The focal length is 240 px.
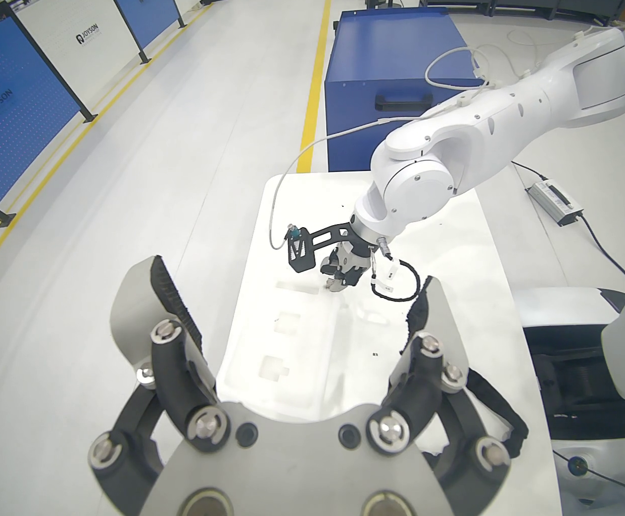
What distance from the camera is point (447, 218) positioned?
2.065ft

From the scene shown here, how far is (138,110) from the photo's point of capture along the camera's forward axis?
8.005 ft

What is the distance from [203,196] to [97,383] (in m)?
1.216

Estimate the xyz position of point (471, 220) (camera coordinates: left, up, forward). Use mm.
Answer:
(-399, 93, 617)

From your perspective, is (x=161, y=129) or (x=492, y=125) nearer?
(x=492, y=125)

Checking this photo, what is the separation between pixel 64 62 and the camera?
7.008 ft

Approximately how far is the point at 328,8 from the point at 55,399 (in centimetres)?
517.5

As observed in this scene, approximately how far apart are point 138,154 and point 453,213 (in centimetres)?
244.9

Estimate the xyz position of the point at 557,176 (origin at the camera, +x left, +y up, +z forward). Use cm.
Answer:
(-152.0, 50.5, 147.1)

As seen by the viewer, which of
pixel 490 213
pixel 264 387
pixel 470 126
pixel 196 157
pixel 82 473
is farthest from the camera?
pixel 196 157

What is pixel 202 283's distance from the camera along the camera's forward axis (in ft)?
4.196

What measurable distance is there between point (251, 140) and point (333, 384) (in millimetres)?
1935

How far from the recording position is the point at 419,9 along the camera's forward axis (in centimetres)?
88.5

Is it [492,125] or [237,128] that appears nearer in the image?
[492,125]

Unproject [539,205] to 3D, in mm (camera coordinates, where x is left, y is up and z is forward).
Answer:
(-1293, 298, 1365)

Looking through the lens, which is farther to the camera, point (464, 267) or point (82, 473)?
point (82, 473)

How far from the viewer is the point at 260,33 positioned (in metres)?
3.155

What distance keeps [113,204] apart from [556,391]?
2547 millimetres

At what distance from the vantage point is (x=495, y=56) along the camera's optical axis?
2.321m

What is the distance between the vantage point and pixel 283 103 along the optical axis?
7.038 feet

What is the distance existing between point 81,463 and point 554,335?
6.065 ft

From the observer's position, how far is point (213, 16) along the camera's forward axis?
397.2cm

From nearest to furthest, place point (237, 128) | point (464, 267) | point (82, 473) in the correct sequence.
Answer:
point (464, 267) < point (82, 473) < point (237, 128)
